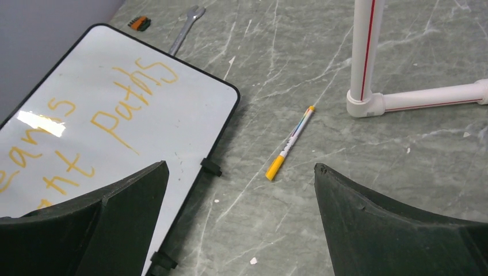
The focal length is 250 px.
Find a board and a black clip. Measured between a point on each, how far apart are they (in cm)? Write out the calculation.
Board: pixel (126, 109), depth ≈ 40.6 cm
Black clip: pixel (210, 167), depth ≈ 39.7 cm
Offset in the image plane ≈ 16.8 cm
Depth offset = 40.6 - 39.7 = 0.9 cm
Total distance = √(offset in the image plane² + depth offset²) = √(16.8² + 0.9²) = 16.8 cm
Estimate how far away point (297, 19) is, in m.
0.53
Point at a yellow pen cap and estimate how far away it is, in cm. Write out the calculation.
Pixel: (277, 163)
Edge pixels: (268, 178), (281, 155)
Span in the image = √((281 - 268)² + (178 - 155)²) = 26 px
True span ≈ 4.1 cm
Depth = focal length · true span / span in the image = 250 · 4.1 / 26 = 39.4 cm
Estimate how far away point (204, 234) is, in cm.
38.2
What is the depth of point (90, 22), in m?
0.77
